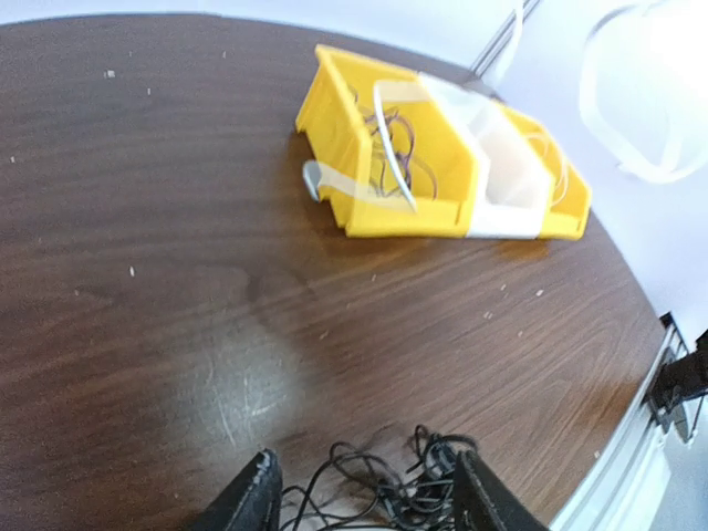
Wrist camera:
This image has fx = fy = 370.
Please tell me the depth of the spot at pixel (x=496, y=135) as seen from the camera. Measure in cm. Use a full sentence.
Looking through the camera, the spot at pixel (x=496, y=135) is about 40.6 centimeters away.
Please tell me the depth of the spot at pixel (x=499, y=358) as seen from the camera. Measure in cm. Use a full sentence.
Looking through the camera, the spot at pixel (x=499, y=358) is about 29.8 centimeters away.
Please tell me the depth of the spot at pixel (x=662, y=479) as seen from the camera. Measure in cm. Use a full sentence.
Looking through the camera, the spot at pixel (x=662, y=479) is about 31.5 centimeters away.
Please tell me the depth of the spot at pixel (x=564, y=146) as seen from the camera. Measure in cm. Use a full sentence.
Looking through the camera, the spot at pixel (x=564, y=146) is about 69.0 centimeters away.
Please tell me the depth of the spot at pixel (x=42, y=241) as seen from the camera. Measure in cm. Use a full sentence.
Looking through the camera, the spot at pixel (x=42, y=241) is about 17.7 centimeters away.
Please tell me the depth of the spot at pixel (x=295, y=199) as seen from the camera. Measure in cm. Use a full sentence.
Looking through the camera, the spot at pixel (x=295, y=199) is about 29.1 centimeters away.
